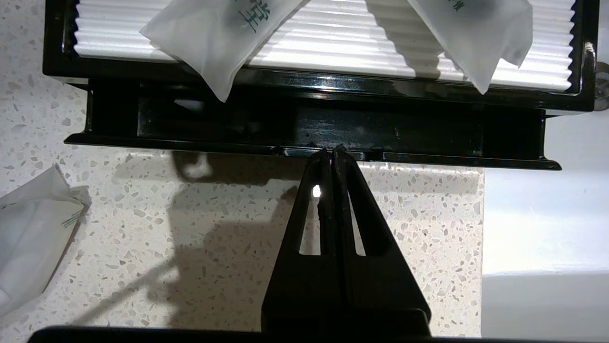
Quick one: depth of the spot at pixel (504, 86)? I need it in centimeters.
12.7 cm

Say the depth of the spot at pixel (566, 291). I need it in centimeters.
31.8 cm

The spot at pixel (409, 71) is how far from the spot at pixel (203, 250)? I need it in centimeters.
14.6 cm

How far back from the lens is the spot at pixel (203, 250)? I need it in centimeters.
18.3 cm

Depth check: which is nearer the camera, the spot at pixel (539, 247) or the spot at pixel (311, 50)?
the spot at pixel (311, 50)

Estimate the camera's range to the spot at pixel (409, 71). I need it in centimeters.
12.3 cm

Camera-to-spot at pixel (444, 171) range? I need it in centimeters.
19.5 cm

